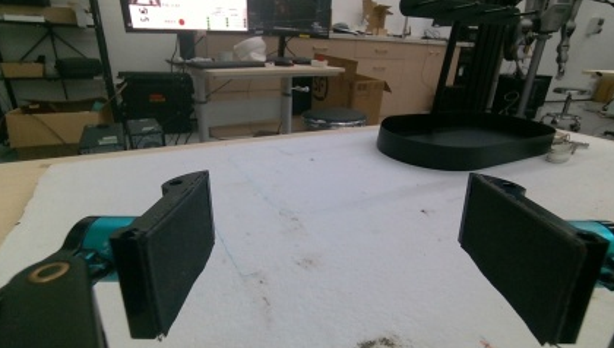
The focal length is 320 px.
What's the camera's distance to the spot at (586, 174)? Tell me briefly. It's about 0.409 metres away.
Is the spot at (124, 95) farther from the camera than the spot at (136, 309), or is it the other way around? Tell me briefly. The spot at (124, 95), it's more distant.
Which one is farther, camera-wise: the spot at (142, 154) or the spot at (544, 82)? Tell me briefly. The spot at (544, 82) is further away.
